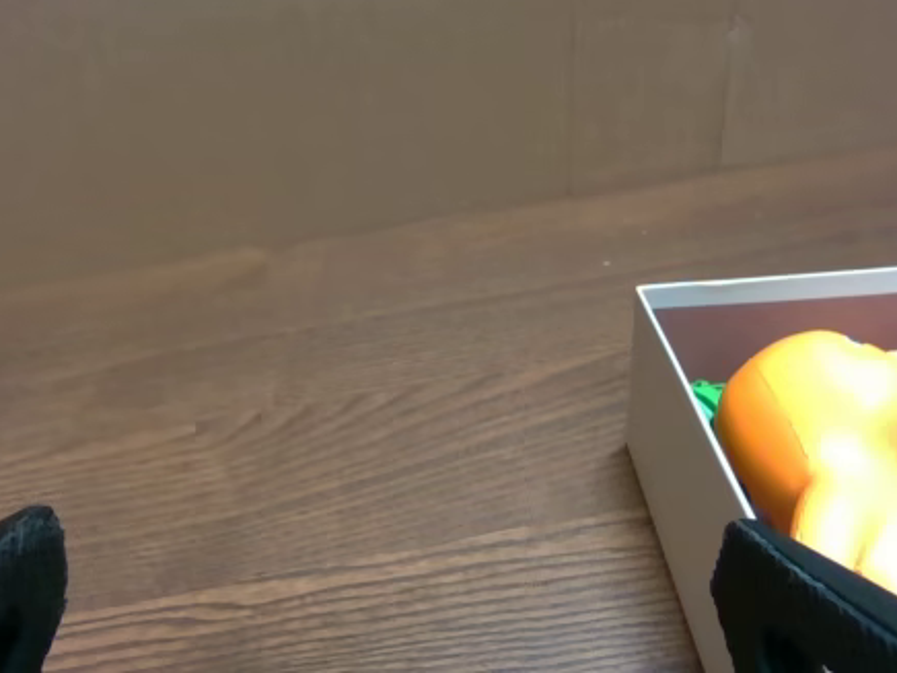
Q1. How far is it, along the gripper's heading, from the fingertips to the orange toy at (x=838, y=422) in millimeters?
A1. 111

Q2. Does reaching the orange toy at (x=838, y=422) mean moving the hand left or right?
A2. right

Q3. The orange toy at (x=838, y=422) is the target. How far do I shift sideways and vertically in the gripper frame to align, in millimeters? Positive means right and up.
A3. 148, -60

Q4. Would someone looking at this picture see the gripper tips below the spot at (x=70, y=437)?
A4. yes

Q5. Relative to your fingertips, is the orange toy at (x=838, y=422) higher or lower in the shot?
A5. higher

